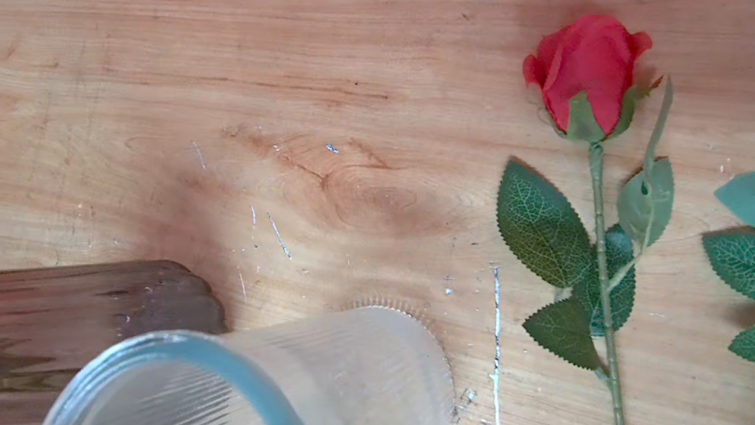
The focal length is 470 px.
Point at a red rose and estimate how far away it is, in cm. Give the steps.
Position in the image: (584, 56)
Opposite edges: (535, 52), (626, 91)
Size in the image = sqrt((626 - 535)^2 + (91 - 52)^2) = 99 px
Real size: about 4.9 cm
Depth = focal length * real size / size in the image = 470 * 4.9 / 99 = 23.3 cm
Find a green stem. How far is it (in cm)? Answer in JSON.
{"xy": [598, 150], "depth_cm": 25.6}
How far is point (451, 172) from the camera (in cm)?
28.9
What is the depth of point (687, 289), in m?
0.241
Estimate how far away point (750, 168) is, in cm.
24.4
